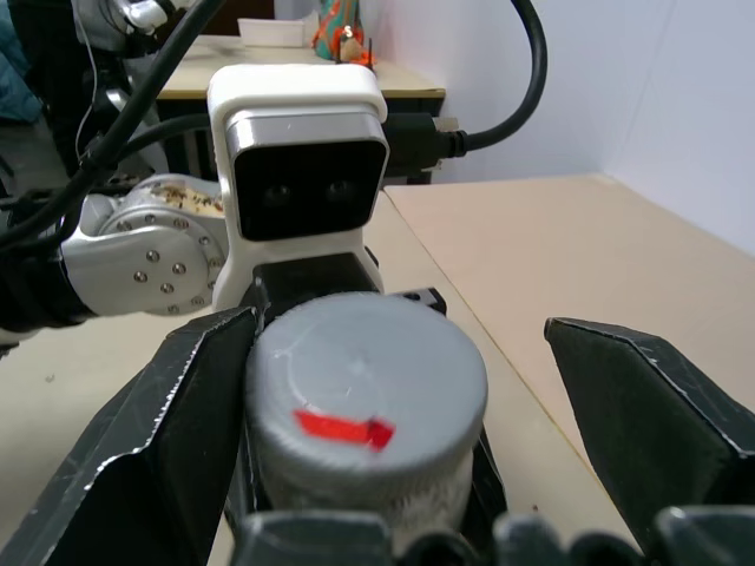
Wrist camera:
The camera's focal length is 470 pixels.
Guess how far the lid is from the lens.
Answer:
I'd say 0.084 metres.
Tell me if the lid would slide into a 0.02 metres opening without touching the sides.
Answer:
no
